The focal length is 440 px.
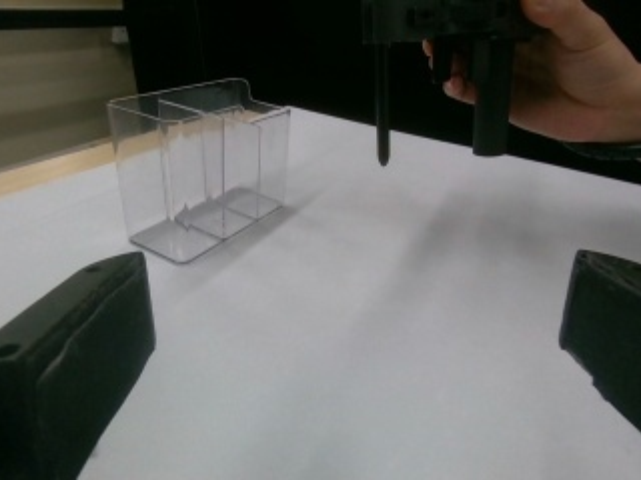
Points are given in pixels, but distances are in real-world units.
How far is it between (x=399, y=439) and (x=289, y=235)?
0.613 feet

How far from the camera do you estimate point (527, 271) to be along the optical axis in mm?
333

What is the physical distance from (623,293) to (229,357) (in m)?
0.197

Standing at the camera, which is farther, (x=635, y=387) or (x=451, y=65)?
(x=451, y=65)

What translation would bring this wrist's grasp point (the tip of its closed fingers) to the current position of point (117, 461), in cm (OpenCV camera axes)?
(-9.1, 8.3, 6.2)

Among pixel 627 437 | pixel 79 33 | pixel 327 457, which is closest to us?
pixel 327 457

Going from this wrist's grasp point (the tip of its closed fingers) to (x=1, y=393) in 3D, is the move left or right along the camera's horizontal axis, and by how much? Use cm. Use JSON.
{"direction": "left", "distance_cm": 4.9}

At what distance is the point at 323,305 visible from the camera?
0.905 feet

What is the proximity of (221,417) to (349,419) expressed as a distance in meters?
0.060

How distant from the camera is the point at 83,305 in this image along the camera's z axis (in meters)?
0.069

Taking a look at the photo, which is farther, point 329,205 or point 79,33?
point 79,33

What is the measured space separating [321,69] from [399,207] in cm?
88.1

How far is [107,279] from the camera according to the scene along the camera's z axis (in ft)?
0.252

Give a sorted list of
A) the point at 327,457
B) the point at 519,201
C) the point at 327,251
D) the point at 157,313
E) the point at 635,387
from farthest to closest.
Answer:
the point at 519,201, the point at 327,251, the point at 157,313, the point at 327,457, the point at 635,387

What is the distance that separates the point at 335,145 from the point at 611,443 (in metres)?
0.421

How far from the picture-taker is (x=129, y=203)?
0.295 metres

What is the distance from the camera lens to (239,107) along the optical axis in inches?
14.26

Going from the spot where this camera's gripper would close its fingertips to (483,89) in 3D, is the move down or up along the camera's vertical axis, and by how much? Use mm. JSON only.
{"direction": "up", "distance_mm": 110}

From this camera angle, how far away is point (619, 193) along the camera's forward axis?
492mm

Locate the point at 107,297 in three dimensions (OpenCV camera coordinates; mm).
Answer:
(-37, 10, 75)

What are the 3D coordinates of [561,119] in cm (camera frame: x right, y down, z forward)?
(17.0, -8.6, 30.8)

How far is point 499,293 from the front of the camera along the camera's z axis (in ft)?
1.002

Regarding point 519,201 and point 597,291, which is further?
point 519,201

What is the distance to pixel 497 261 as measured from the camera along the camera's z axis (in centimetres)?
34.2

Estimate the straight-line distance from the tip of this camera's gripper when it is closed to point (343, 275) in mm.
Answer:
194

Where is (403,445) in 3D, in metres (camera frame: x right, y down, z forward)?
(0.037, 0.092, 0.196)

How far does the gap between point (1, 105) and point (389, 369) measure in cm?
164.4
